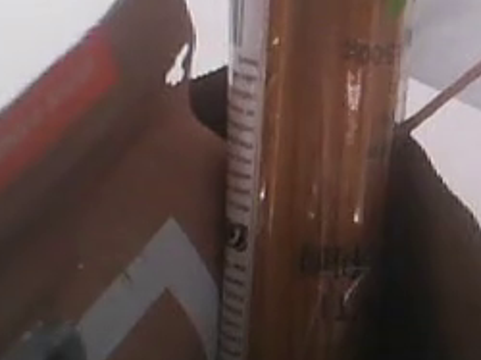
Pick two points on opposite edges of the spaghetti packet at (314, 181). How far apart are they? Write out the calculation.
Physical size ≈ 4.5 cm
Edges: (228, 179), (385, 184)
Size in the image = sqrt((385 - 228)^2 + (184 - 179)^2) = 157 px
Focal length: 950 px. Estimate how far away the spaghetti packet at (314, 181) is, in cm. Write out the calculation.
Depth = focal length * physical size / size in the image = 950 * 4.5 / 157 = 27.2 cm
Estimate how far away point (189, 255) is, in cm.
25.7
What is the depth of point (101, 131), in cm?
21.9
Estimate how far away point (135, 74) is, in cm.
22.7
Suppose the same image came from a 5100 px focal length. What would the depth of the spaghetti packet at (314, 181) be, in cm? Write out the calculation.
Depth = focal length * physical size / size in the image = 5100 * 4.5 / 157 = 146.2 cm
